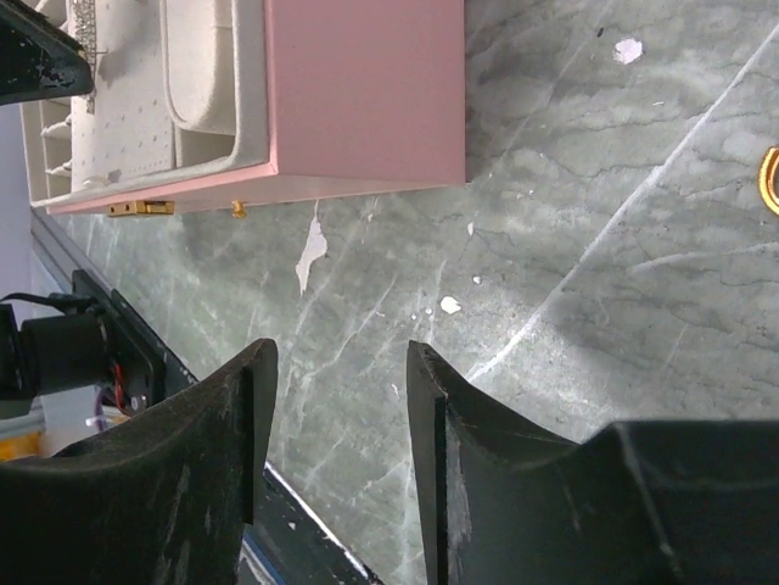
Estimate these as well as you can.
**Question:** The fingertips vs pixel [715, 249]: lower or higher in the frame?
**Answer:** lower

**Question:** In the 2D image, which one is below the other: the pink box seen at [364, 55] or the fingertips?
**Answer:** the fingertips

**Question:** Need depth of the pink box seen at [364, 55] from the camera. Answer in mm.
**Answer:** 144 millimetres

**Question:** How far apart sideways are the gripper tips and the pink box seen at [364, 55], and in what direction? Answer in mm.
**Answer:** right: 6 millimetres

